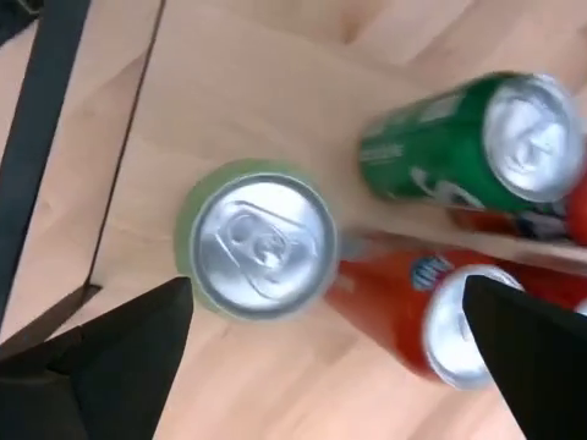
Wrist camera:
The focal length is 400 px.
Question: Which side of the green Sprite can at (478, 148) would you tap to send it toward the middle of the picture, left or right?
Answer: right

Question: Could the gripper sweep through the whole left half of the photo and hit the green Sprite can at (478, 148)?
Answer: no

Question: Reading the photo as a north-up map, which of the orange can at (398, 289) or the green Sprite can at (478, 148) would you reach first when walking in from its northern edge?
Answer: the green Sprite can

